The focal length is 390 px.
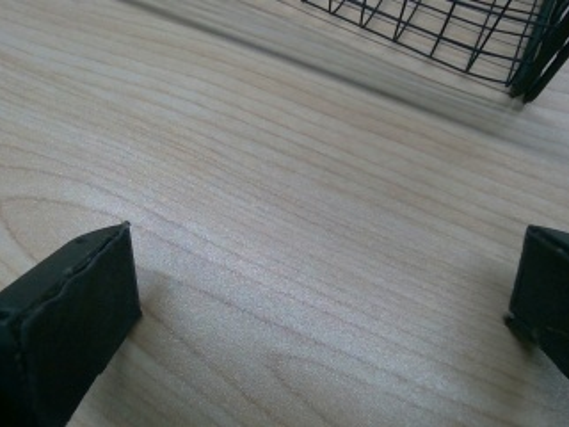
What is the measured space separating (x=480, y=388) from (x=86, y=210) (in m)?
0.110

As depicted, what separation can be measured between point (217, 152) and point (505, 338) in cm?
9.2

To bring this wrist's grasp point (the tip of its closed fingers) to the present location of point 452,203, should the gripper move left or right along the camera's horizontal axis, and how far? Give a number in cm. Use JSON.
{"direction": "right", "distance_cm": 3.7}

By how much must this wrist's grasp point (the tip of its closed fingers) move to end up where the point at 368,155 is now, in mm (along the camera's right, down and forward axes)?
(15, -24, 3)

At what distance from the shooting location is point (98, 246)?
2.62 inches

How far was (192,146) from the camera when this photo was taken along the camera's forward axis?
11.8cm

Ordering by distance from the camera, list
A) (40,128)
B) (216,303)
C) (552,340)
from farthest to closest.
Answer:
(40,128), (216,303), (552,340)

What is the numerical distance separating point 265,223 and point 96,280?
0.166 ft

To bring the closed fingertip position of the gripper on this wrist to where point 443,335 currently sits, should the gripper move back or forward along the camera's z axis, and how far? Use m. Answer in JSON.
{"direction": "back", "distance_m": 0.020}

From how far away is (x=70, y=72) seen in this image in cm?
13.3

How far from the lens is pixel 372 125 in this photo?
0.121m

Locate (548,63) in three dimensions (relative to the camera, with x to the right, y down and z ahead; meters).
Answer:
(0.079, -0.045, 0.114)

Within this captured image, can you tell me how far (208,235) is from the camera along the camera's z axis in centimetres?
10.5

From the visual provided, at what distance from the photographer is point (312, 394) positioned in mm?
87

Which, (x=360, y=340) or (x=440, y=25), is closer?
(x=360, y=340)

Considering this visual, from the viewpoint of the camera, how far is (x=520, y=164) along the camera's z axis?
114 millimetres

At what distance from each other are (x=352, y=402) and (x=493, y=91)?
0.107 m

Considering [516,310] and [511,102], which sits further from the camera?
[511,102]

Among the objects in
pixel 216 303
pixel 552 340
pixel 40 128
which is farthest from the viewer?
pixel 40 128

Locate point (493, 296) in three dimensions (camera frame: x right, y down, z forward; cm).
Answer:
(5.3, 2.1, 9.6)

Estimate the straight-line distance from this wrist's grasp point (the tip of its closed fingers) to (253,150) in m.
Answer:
0.033

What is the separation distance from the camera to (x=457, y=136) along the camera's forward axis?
0.118 m

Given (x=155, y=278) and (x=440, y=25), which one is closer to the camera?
(x=155, y=278)

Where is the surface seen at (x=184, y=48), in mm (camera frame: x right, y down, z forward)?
(-36, -59, 138)

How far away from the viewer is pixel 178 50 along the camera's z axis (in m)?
0.137

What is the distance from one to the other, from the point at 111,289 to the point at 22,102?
0.315 ft

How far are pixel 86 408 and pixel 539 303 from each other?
0.325 ft
